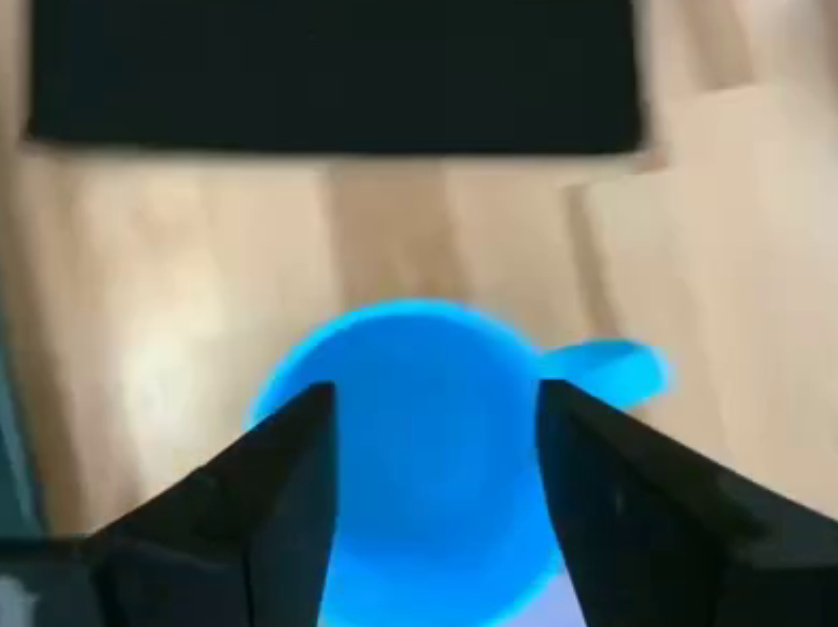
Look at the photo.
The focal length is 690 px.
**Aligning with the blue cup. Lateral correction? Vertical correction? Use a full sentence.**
Relative to where the gripper currently aims, the blue cup lies 6 mm to the right and 71 mm down.

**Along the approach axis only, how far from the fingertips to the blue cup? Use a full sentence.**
For the fingertips to be even with the blue cup, the arm must advance 47 mm.

